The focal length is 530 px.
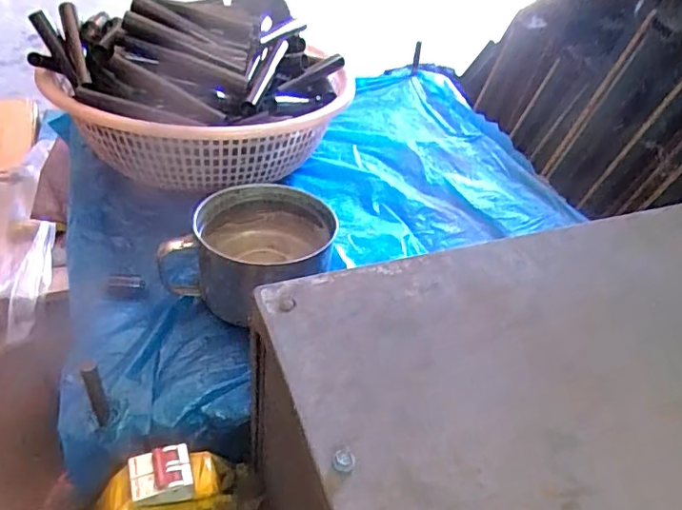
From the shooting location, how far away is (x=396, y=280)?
366 mm

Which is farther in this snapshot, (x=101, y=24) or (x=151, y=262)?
(x=101, y=24)

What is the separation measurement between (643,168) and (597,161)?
0.14 meters

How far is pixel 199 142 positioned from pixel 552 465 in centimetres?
48.7

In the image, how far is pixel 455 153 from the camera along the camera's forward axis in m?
0.85

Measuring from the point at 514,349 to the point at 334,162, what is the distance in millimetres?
513

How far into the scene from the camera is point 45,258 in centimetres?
109.7

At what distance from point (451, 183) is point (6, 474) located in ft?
3.91

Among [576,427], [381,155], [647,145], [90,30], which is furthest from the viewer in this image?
[647,145]

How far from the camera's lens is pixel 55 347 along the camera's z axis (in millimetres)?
1152

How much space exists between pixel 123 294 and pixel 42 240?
69.2 centimetres

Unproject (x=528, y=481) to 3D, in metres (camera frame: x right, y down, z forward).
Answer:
(0.093, 0.113, 0.263)

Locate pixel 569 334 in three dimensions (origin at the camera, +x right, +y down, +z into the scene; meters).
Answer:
(0.147, 0.051, 0.341)

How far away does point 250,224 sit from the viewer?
1.886 feet

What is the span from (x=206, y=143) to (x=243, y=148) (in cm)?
4.3

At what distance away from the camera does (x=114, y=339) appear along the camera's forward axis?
1.667 ft

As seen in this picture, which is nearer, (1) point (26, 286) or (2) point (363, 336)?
(2) point (363, 336)

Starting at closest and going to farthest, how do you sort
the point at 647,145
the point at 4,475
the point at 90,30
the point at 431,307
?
the point at 431,307
the point at 90,30
the point at 647,145
the point at 4,475

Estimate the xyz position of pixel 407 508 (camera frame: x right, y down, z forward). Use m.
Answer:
(0.032, 0.121, 0.252)

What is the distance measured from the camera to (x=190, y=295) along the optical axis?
1.755 feet

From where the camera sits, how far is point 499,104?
1.33m

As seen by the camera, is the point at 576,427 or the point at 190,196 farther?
the point at 190,196

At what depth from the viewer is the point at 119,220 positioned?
64.0 cm
